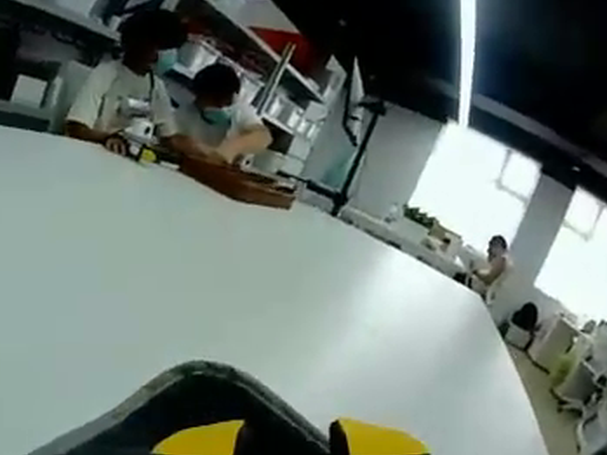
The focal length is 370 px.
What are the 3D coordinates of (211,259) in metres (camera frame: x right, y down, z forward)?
(-0.115, 0.039, 0.447)

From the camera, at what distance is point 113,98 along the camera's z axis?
4.094ft

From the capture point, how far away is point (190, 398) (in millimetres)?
169

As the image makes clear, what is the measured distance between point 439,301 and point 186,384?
813 mm

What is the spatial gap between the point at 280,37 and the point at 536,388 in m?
4.838

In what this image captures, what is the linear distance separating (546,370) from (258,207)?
4827mm

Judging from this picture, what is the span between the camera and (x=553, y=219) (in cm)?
475.3

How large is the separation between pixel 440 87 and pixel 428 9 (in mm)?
1801

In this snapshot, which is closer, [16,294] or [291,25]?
[16,294]

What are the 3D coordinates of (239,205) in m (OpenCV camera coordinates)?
(-0.161, -0.056, 0.915)

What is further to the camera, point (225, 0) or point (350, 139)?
point (225, 0)

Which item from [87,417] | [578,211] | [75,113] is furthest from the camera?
[578,211]

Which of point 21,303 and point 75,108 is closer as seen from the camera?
point 21,303

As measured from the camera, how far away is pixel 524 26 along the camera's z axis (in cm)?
247.5

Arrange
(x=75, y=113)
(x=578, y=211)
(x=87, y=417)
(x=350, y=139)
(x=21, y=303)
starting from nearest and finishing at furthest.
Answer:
(x=87, y=417) → (x=21, y=303) → (x=75, y=113) → (x=350, y=139) → (x=578, y=211)

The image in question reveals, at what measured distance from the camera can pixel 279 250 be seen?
64.6cm

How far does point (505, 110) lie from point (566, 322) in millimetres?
2902

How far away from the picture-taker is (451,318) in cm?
73.4

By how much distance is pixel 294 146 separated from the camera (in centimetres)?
471.3

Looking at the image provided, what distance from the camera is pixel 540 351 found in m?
3.981

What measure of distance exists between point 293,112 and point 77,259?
3.797m

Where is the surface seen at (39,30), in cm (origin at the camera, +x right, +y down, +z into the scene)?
(-171.1, -137.1, 170.8)

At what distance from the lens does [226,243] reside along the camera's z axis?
54.1 cm
